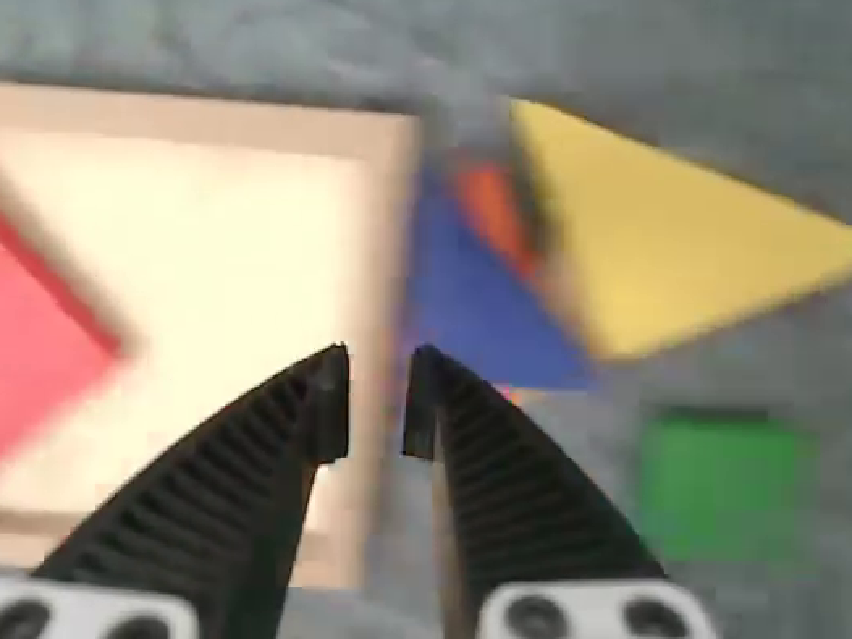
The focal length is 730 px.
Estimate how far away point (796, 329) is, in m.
0.184
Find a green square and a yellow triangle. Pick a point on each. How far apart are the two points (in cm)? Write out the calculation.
Green square: at (721, 486), depth ~ 18.8 cm
Yellow triangle: at (655, 241), depth ~ 17.8 cm
Gap in the image plane ~ 6.6 cm
Depth gap = 18.8 - 17.8 = 1.0 cm
Straight-line distance = sqrt(gap in the image plane**2 + depth gap**2) = sqrt(6.6**2 + 1.0**2) = 6.7 cm
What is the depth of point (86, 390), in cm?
18.7
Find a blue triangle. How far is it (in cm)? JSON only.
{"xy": [485, 308], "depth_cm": 18.1}
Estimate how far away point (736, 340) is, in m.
0.185
